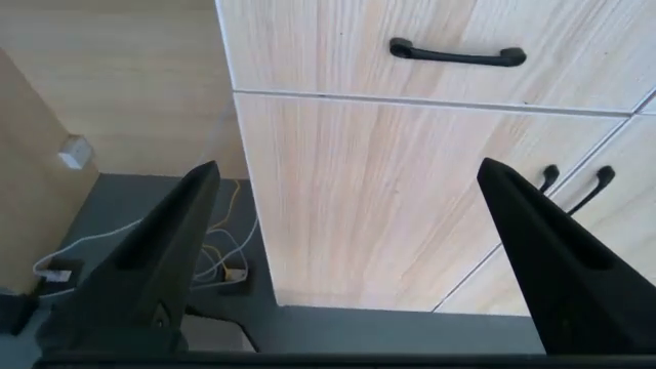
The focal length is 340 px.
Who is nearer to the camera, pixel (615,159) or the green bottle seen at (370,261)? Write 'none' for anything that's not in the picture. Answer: none
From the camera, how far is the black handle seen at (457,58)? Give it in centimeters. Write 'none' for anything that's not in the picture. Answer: Looks like 32.4 centimeters.
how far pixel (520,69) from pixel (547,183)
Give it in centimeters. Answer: I'd say 21.4 centimeters.
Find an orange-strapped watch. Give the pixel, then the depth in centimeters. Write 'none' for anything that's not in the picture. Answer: none
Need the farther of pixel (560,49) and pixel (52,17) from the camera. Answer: Pixel (52,17), by depth.
